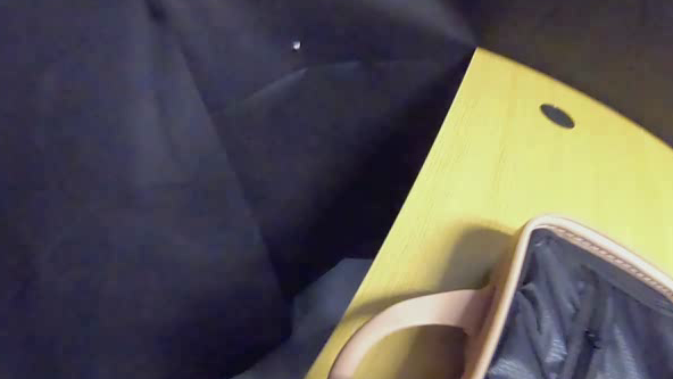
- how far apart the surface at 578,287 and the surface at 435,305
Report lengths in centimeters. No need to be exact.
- Straight line: 12 cm.
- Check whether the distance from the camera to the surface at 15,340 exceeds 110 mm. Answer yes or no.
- Yes
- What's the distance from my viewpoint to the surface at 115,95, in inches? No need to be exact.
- 11 in.
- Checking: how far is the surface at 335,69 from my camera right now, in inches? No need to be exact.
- Roughly 21 in from the viewpoint.
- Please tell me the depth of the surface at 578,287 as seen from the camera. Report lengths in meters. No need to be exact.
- Estimated at 0.22 m.
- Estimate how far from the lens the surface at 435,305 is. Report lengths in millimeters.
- 217 mm.
